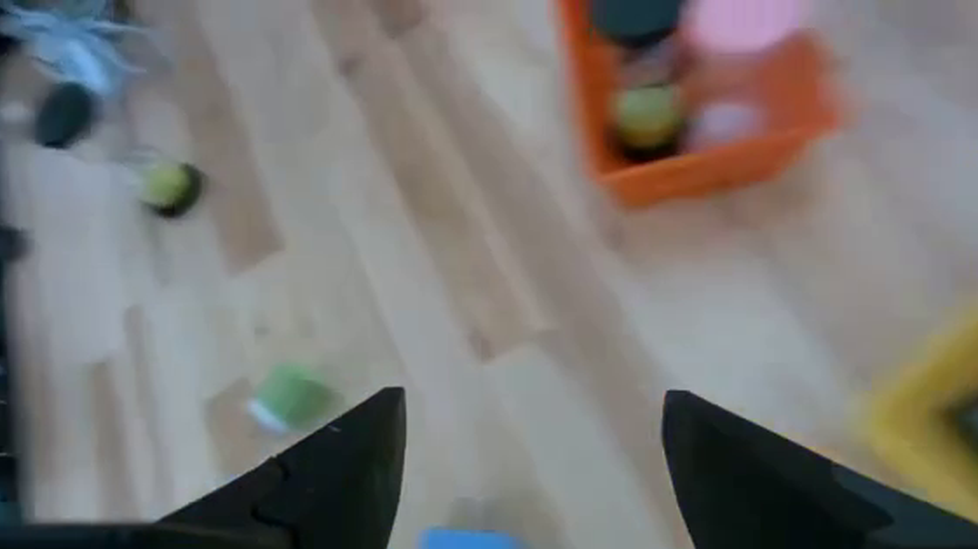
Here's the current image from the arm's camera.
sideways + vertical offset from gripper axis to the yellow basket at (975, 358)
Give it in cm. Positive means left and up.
[-18.7, -3.8]
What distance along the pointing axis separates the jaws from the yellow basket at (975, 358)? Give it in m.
0.110
